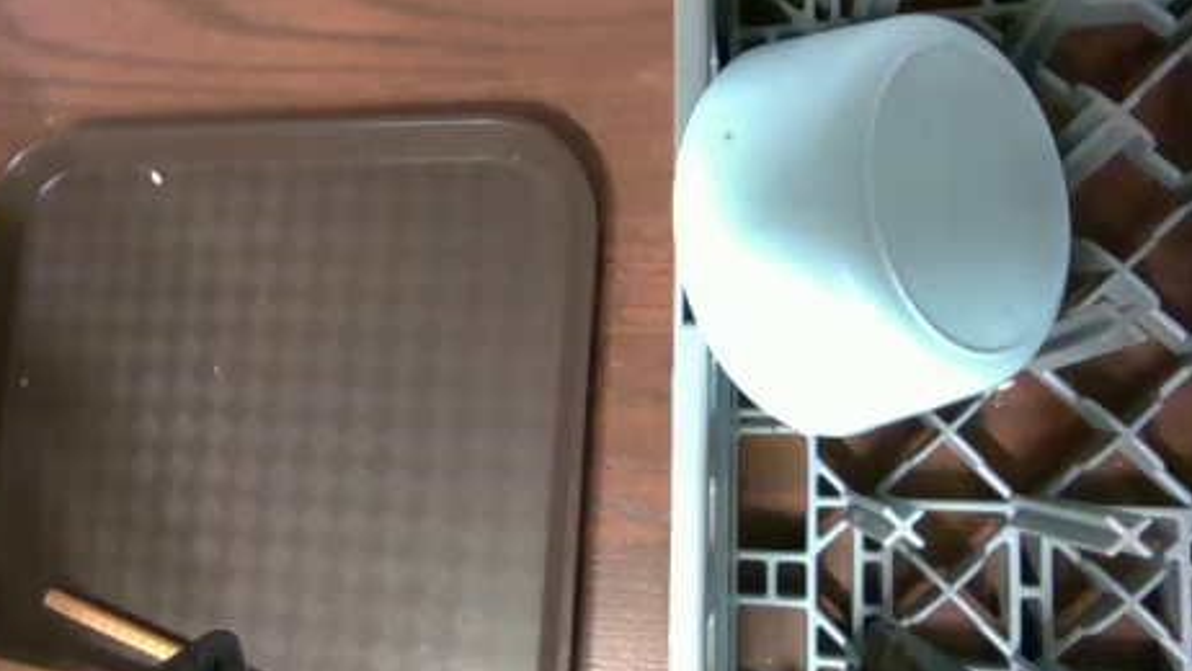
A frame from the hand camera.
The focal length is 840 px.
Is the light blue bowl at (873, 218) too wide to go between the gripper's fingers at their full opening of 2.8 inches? yep
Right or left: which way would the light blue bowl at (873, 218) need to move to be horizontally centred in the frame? left
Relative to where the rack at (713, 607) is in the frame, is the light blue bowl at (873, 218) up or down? up
